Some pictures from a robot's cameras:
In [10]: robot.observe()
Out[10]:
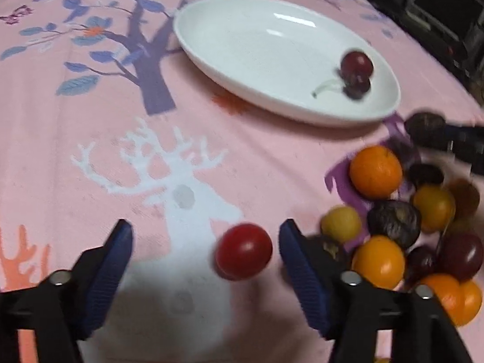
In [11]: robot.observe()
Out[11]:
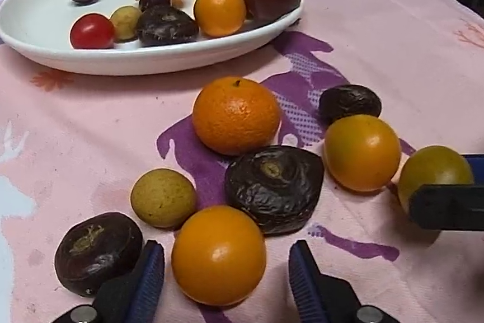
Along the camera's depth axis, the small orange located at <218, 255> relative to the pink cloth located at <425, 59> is closer.
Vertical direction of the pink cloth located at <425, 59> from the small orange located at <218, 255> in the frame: up
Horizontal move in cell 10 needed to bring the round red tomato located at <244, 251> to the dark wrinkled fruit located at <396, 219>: right.
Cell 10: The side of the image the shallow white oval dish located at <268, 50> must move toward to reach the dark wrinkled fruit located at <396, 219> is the right.
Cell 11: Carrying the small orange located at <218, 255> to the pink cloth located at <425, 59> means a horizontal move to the right in the frame.
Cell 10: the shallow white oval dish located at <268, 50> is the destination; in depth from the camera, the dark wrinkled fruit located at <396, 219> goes farther
